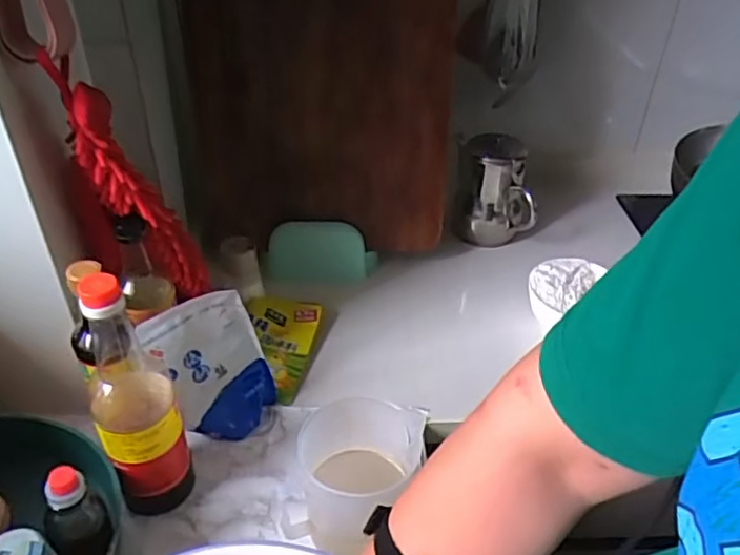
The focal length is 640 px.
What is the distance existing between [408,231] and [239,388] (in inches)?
19.12

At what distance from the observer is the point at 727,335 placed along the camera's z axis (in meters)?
0.255

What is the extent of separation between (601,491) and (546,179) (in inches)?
36.81

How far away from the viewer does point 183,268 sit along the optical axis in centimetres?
72.6

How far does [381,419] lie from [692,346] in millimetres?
400

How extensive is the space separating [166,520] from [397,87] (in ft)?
2.678

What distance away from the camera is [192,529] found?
658 mm

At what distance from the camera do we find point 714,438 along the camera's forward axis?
0.841ft

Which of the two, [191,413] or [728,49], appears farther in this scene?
[728,49]

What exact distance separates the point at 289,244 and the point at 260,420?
0.317m

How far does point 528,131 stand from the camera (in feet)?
4.215

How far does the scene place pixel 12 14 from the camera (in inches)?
21.56

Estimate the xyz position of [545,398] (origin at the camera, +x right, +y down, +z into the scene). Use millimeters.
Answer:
(92, 64, 336)

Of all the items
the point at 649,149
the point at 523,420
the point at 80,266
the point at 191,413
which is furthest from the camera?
the point at 649,149

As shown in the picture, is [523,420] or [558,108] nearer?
[523,420]

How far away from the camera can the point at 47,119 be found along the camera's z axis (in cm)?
62.8

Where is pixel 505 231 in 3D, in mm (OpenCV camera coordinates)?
(226, -77, 1074)

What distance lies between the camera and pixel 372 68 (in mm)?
1050

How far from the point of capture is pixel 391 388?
2.794 ft

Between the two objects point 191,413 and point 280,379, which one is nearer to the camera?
point 191,413

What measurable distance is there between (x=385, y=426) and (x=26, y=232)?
391 mm

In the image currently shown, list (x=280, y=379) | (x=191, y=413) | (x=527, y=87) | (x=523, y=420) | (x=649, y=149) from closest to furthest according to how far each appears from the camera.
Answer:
(x=523, y=420) < (x=191, y=413) < (x=280, y=379) < (x=527, y=87) < (x=649, y=149)

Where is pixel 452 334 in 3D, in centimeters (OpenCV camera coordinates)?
(11.7, 8.1, 91.0)
